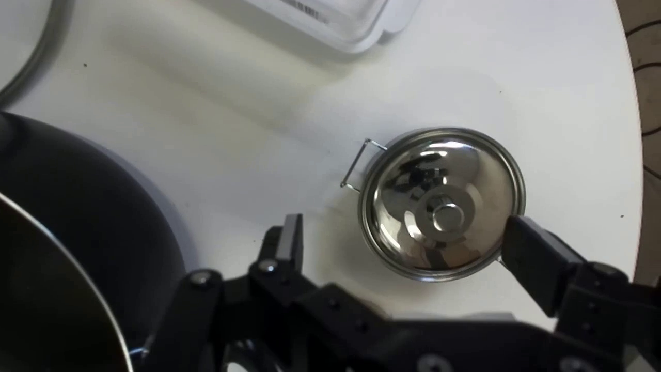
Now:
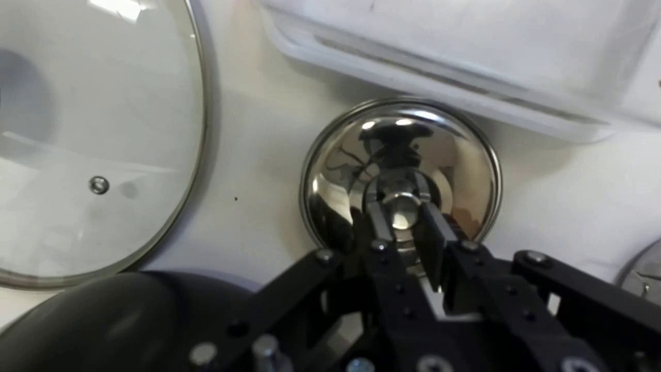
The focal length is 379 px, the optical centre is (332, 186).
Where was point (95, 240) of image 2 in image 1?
out of view
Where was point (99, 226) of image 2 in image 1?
out of view
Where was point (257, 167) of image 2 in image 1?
[107, 40]
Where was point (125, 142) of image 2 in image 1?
out of view
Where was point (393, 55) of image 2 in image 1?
out of view
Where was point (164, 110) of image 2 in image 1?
out of view
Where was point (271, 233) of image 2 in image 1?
[116, 103]
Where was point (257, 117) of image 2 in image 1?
out of view
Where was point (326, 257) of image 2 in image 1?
on the gripper
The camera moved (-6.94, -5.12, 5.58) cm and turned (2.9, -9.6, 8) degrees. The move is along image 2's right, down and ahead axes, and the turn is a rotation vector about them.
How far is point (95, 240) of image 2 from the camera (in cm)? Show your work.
In image 1: out of view, so can't triangulate
Estimated depth ≈ 23.5 cm
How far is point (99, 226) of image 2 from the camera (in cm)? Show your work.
In image 1: out of view, so can't triangulate
Estimated depth ≈ 23.2 cm
